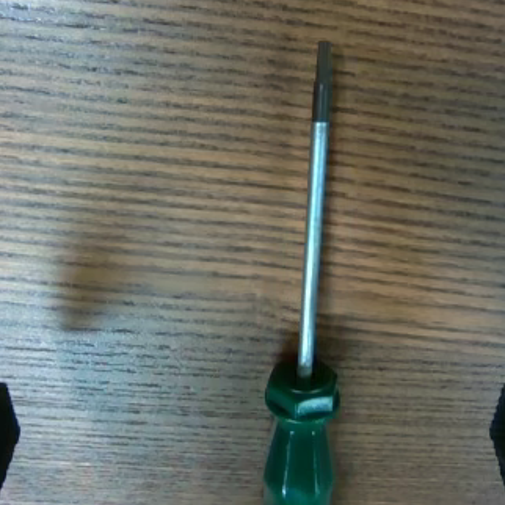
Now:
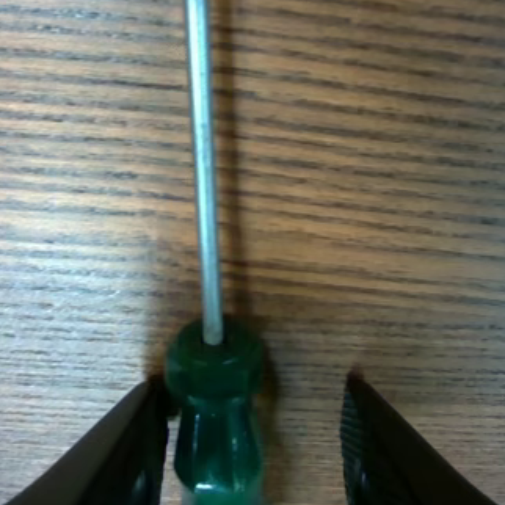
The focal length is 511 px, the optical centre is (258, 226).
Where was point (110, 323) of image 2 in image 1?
[214, 362]
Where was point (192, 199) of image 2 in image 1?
[295, 268]
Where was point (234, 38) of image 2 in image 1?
[335, 157]
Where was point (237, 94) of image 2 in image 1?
[333, 195]
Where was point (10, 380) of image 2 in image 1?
[123, 408]
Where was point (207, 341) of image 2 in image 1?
[300, 374]
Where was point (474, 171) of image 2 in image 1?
[497, 250]
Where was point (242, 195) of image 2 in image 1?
[328, 265]
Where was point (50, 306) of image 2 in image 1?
[168, 348]
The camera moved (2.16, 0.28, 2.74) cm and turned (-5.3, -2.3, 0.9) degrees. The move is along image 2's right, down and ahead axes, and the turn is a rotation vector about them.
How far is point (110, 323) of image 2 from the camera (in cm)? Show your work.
In image 1: (214, 362)
Lens distortion: small
Corrected for the turn = (214, 362) rotated by (5.3, 2.3, -0.9) degrees = (237, 313)
Shift in x = 237 - 110 = 127 px
Pixels from centre = 237 - 258 = -21 px
Depth = (focal length * move right - pixels from centre * move ahead) / shift = (511 * 2.16 - (-21) * 2.74) / 127 = (1103.76 - (-57.54)) / 127 = 1161.3 / 127 = 9.1 cm
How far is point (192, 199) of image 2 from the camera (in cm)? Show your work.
In image 1: (295, 268)
Lens distortion: small
Corrected for the turn = (295, 268) rotated by (5.3, 2.3, -0.9) degrees = (316, 220)
Shift in x = 316 - 192 = 124 px
Pixels from centre = 316 - 258 = 58 px
Depth = (focal length * move right - pixels from centre * move ahead) / shift = (511 * 2.16 - 58 * 2.74) / 124 = (1103.76 - 158.92) / 124 = 944.84 / 124 = 7.6 cm
